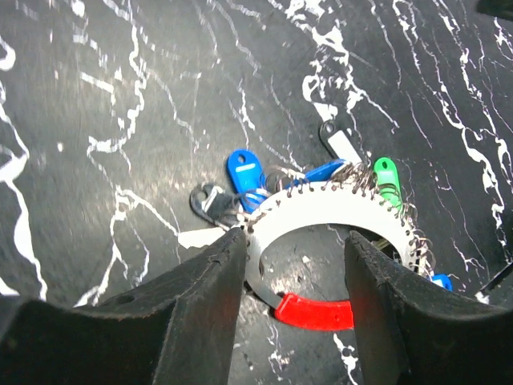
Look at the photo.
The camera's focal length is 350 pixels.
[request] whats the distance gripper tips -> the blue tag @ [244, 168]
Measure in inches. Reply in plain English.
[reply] 3.0 inches in a straight line.
